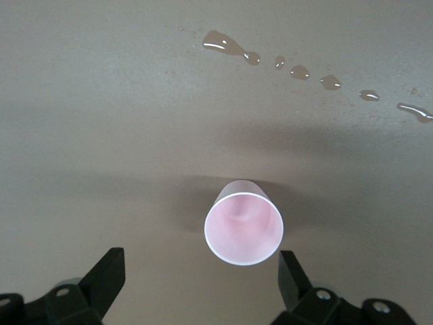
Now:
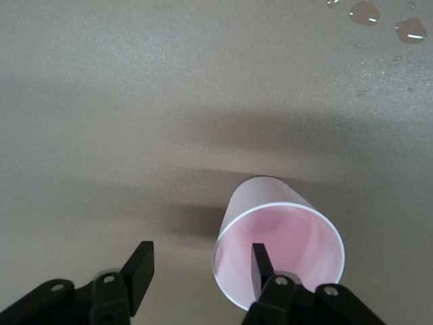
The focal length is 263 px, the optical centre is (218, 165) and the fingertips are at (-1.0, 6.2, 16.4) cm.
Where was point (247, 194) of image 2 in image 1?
[228, 190]
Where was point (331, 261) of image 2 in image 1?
[273, 238]
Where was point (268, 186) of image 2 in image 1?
[243, 185]
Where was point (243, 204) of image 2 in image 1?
[223, 196]
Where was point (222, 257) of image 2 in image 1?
[211, 227]
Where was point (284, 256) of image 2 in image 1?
[248, 234]
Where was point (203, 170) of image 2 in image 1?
[200, 177]
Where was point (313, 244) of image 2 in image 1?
[265, 225]
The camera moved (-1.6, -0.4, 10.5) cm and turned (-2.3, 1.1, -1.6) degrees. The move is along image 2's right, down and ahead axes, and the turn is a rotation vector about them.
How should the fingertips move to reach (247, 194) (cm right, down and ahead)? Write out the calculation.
In image 1: (228, 190)
Lens distortion: small
With the camera's turn undone = (228, 190) rotated by (2.3, -1.1, 1.6) degrees = (222, 180)
Parallax in x = 222 − 247 = -25 px
Pixels from centre = 222 − 218 = 4 px
Depth = (focal length × move right − pixels from centre × move ahead) ÷ parallax = (263 × (-1.6) − 4 × 10.5) ÷ (-25) = (-420.8 − 42) ÷ (-25) = -462.8 ÷ (-25) = 18.5 cm
Right of the camera = (x − centre x) × depth ÷ focal length = (247 − 218) × 18.5 ÷ 263 = 2.0 cm
Down from the camera = (y − centre y) × depth ÷ focal length = (194 − 165) × 18.5 ÷ 263 = 2.0 cm
Offset = (right, down, depth) − fingertips = (2.0, 2.0, 18.5) − (-1.0, 6.2, 16.4) = (3.0, -4.2, 2.1) cm
If I closed now, would that point be between the fingertips? no
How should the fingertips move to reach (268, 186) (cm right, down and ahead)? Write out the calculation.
In image 1: (243, 185)
Lens distortion: small
With the camera's turn undone = (243, 185) rotated by (2.3, -1.1, 1.6) degrees = (237, 175)
Parallax in x = 237 − 268 = -31 px
Pixels from centre = 237 − 218 = 19 px
Depth = (focal length × move right − pixels from centre × move ahead) ÷ parallax = (263 × (-1.6) − 19 × 10.5) ÷ (-31) = (-420.8 − 199.5) ÷ (-31) = -620.3 ÷ (-31) = 20.0 cm
Right of the camera = (x − centre x) × depth ÷ focal length = (268 − 218) × 20.0 ÷ 263 = 3.8 cm
Down from the camera = (y − centre y) × depth ÷ focal length = (186 − 165) × 20.0 ÷ 263 = 1.6 cm
Offset = (right, down, depth) − fingertips = (3.8, 1.6, 20.0) − (-1.0, 6.2, 16.4) = (4.8, -4.6, 3.6) cm
If I closed now, would that point be between the fingertips? no
